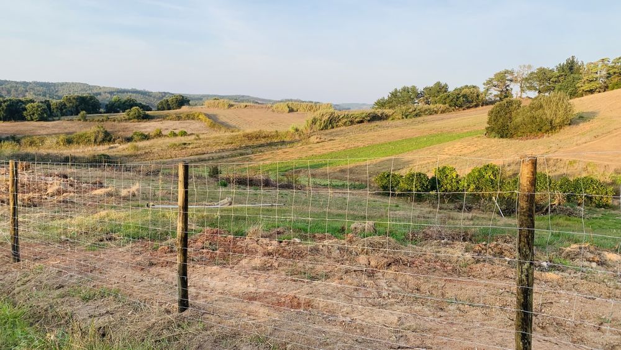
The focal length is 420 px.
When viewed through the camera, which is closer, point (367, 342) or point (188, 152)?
point (367, 342)

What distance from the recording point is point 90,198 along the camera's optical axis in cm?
1273

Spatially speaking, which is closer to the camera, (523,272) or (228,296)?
(523,272)

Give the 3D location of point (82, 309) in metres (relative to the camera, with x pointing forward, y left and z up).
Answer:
(4.87, 2.65, -1.56)

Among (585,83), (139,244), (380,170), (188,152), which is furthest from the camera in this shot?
(585,83)

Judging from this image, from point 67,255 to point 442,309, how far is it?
239 inches

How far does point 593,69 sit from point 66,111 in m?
73.5

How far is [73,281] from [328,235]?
4940 mm

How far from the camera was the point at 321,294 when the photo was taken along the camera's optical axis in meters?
5.61

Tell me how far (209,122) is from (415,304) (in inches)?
2048

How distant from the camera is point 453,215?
1393 cm

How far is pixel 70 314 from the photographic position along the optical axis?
4664 millimetres

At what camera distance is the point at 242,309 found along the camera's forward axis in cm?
503

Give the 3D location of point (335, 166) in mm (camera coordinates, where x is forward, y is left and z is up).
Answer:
(28406, -1662, 589)

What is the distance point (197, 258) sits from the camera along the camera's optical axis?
23.8 feet

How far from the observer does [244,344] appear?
413cm

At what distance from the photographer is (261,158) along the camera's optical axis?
3183 cm

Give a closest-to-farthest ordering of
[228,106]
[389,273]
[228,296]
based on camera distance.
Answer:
[228,296]
[389,273]
[228,106]

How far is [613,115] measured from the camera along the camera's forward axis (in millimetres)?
34188

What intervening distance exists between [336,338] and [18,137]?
4560 cm

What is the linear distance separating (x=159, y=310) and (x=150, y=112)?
66.2 m

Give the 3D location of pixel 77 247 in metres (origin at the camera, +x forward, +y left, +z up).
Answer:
(7.59, 4.21, -1.32)
